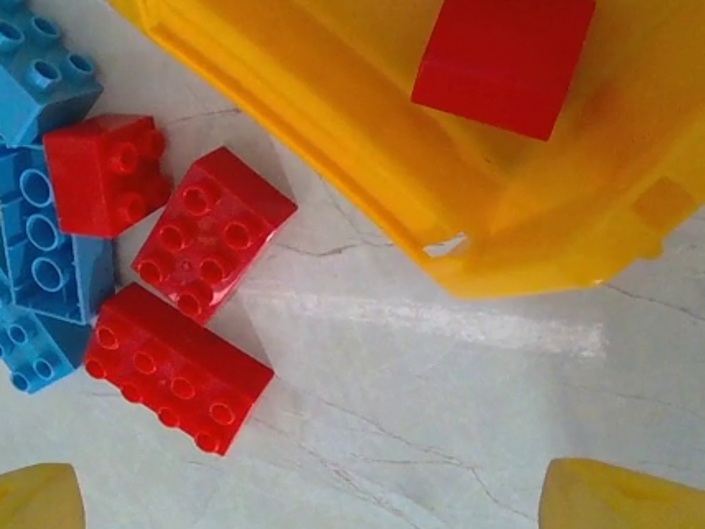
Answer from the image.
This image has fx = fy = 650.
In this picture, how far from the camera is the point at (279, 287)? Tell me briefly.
From the lens, the point at (279, 287) is about 219 mm away.

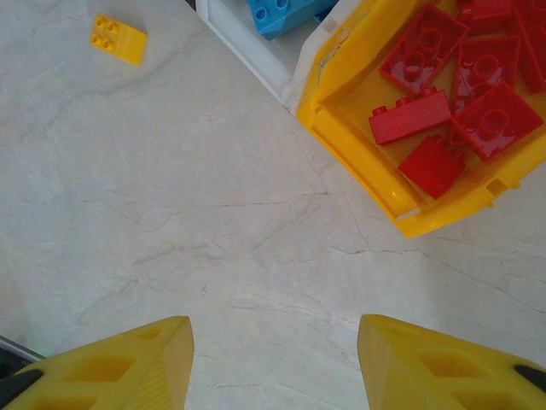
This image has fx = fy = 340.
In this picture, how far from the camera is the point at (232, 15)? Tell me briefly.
From the lens, the point at (232, 15) is about 246 mm away.

